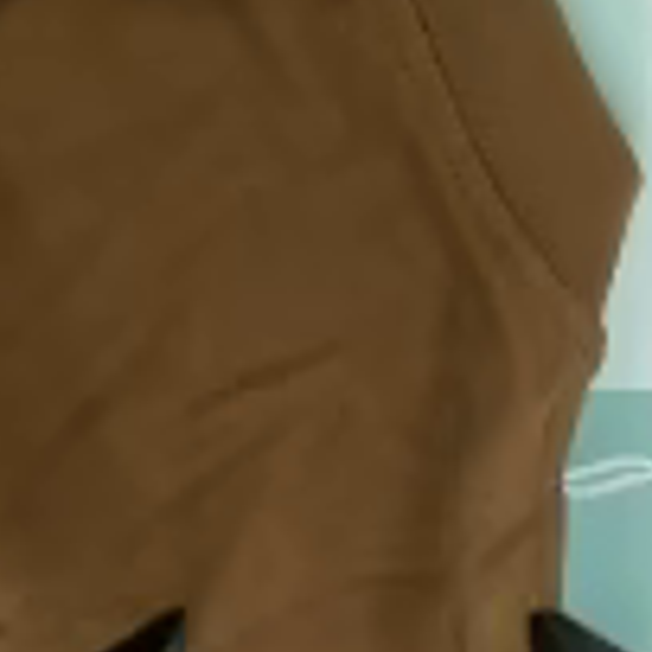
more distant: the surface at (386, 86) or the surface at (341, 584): the surface at (341, 584)
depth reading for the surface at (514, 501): 30.4 cm
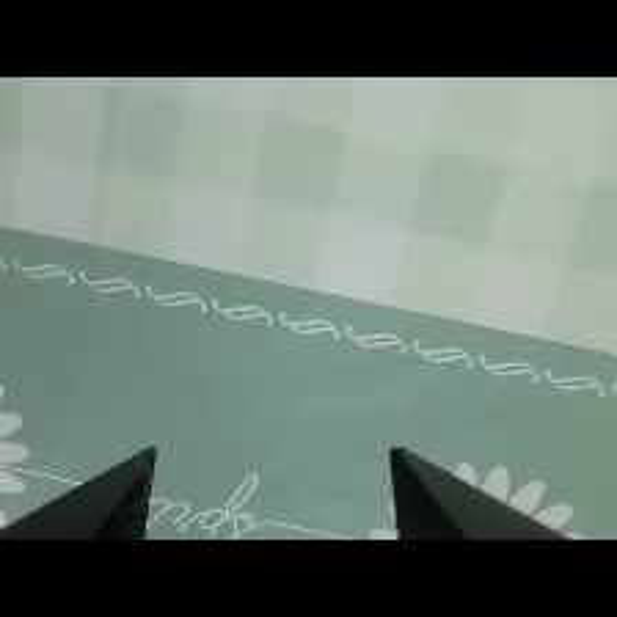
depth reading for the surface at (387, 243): 32.5 cm
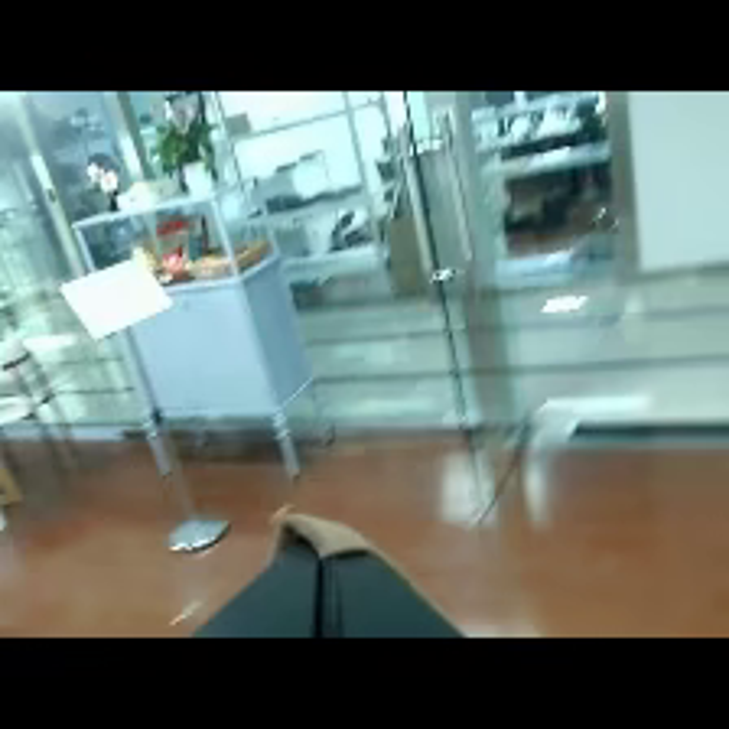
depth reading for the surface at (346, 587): 15.6 cm
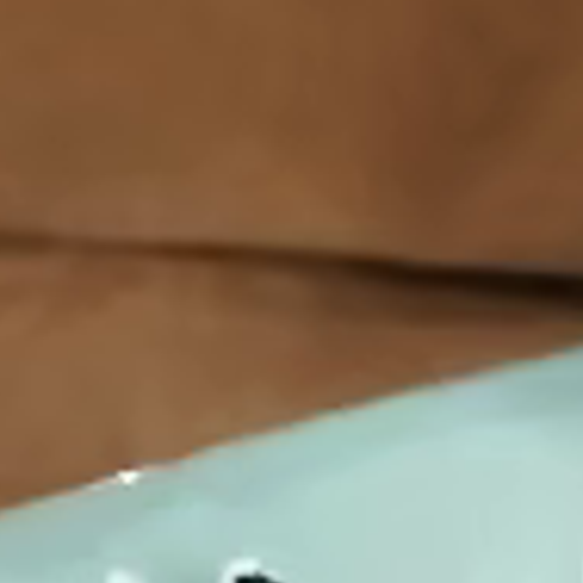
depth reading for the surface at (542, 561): 18.1 cm
